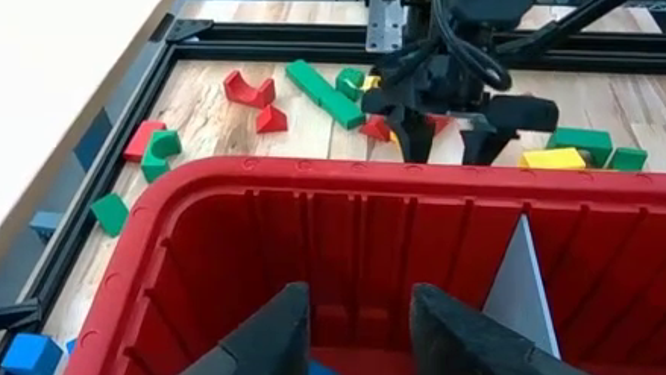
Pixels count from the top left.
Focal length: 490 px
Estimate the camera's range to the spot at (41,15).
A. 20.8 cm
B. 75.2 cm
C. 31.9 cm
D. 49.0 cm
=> B. 75.2 cm
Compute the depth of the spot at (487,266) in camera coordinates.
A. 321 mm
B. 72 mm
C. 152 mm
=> A. 321 mm
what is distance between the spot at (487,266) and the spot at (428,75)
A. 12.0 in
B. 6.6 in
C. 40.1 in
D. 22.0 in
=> B. 6.6 in
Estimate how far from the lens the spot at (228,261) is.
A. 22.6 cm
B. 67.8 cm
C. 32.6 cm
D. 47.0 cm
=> C. 32.6 cm
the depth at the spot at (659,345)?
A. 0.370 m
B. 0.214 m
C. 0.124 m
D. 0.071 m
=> A. 0.370 m
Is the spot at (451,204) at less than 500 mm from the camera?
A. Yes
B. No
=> A. Yes
